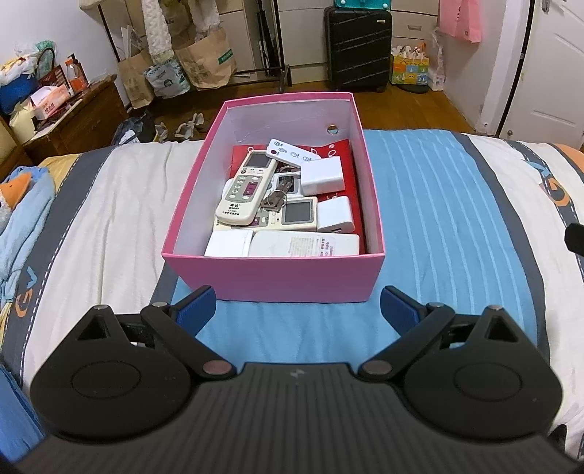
Give me the depth of the surface at <64, 171>. Answer in inches. Roughly is fine. 21 in
What depth would a depth sensor at the camera report for the surface at <317, 300>, in inches? Roughly is fine. 12 in
Please report the distance between the lens and the surface at <498, 108>. Answer in inches. Roughly is fine. 41 in
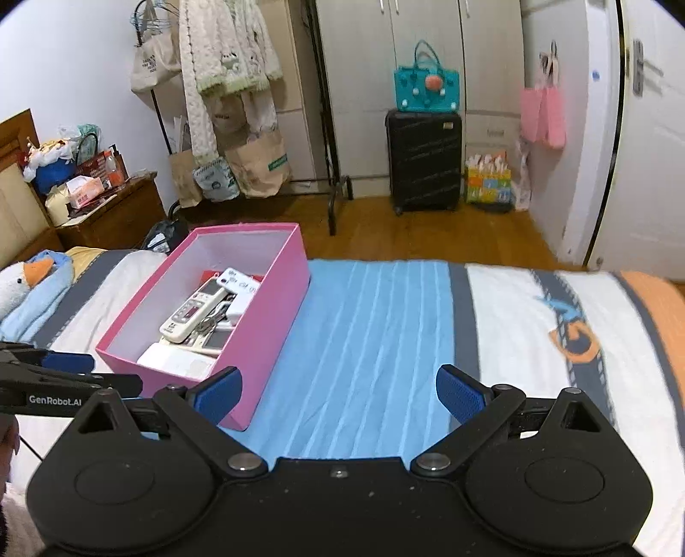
Give me the depth of the surface at <575, 244>. Answer in inches. Roughly is fine. 43 in
What depth would a depth sensor at the camera report for the surface at <248, 65>, in inches? Roughly is fine. 44 in
Please report the distance between the lens and the surface at <199, 89>. Answer in inches. Roughly is fine. 40 in
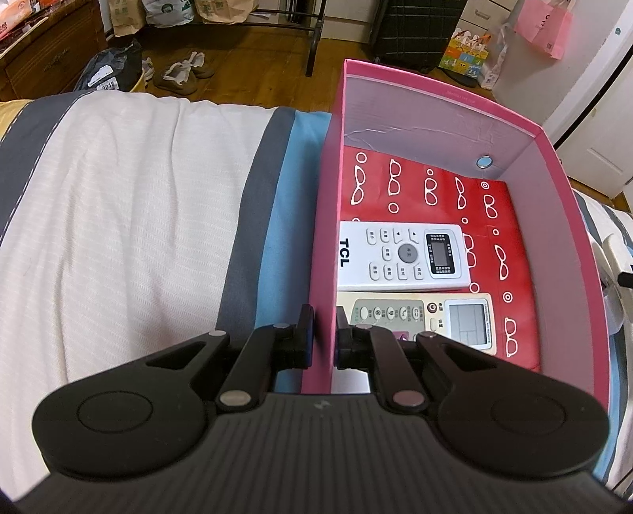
Give me the depth of the surface at <433, 378>. Answer in inches. Roughly is fine. 3 in
What depth would a depth sensor at the camera report for the surface at <80, 222>, in inches? Roughly is fine. 8 in
Please report the distance between the lens and the surface at <397, 16>. Answer in inches. Roughly is fine. 37 in
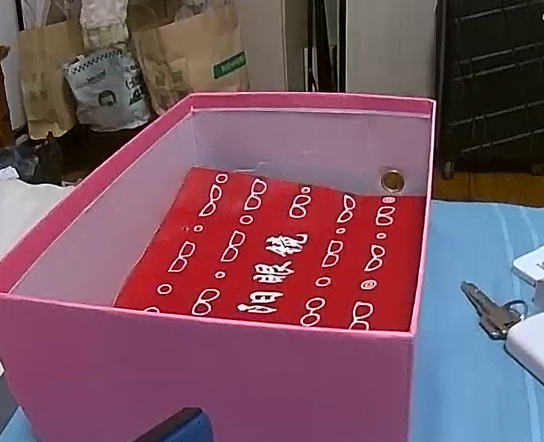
Give me the depth of the surface at <311, 87>. Answer in inches. Roughly is fine. 77 in
What depth would a depth sensor at the camera report for the surface at <69, 56>, in inches? Roughly is fine. 61 in
Please report the distance between the lens and the surface at <173, 354>. Answer in inches. Roughly is fine. 9 in
